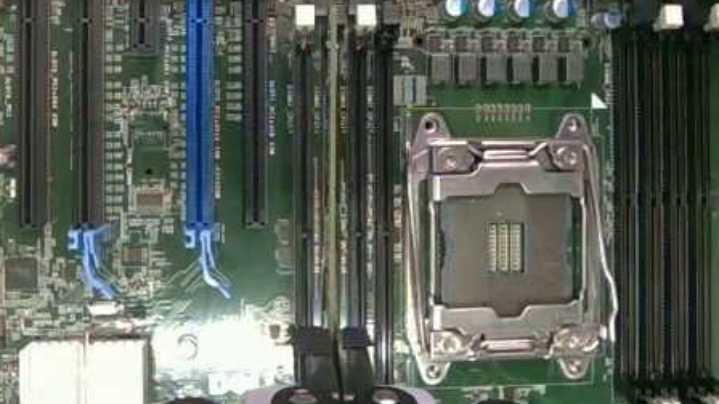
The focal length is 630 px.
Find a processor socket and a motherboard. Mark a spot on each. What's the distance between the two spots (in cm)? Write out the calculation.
Processor socket: pixel (506, 250), depth ≈ 24.4 cm
Motherboard: pixel (217, 117), depth ≈ 24.1 cm
Offset in the image plane ≈ 12.2 cm
Depth offset = 24.4 - 24.1 = 0.3 cm
Straight-line distance = √(offset in the image plane² + depth offset²) = √(12.2² + 0.3²) = 12.2 cm
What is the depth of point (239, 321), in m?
0.240
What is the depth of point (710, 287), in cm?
24.5
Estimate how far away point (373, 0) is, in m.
0.244
